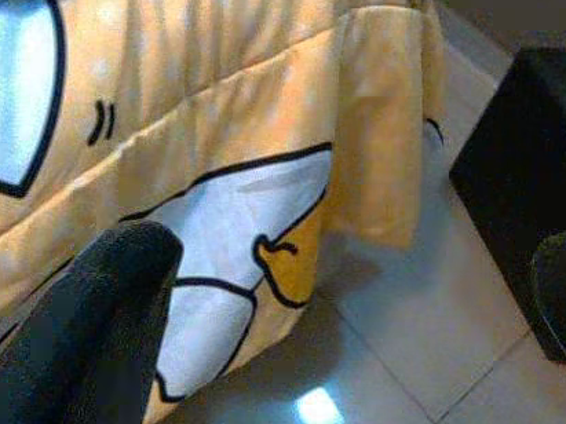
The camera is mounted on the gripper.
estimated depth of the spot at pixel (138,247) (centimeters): 9
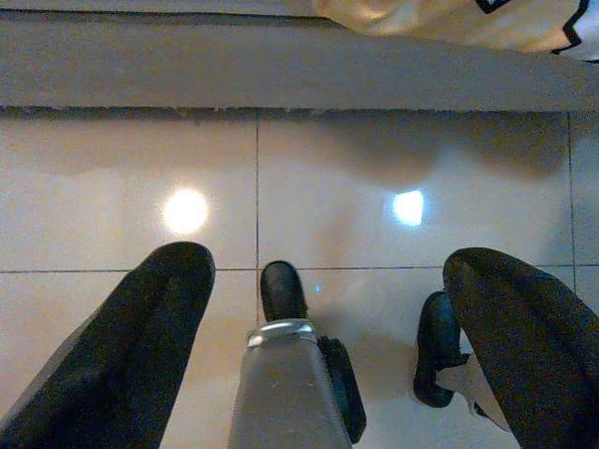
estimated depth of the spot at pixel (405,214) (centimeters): 64
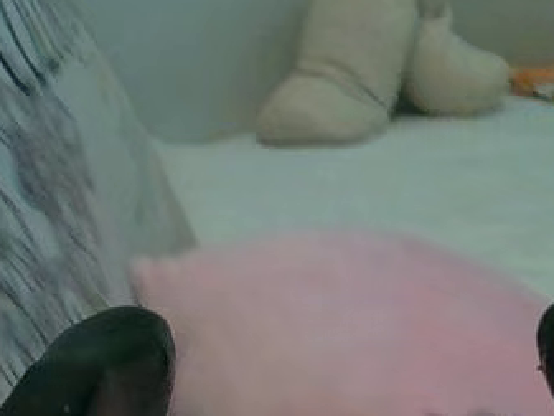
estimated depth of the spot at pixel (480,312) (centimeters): 31
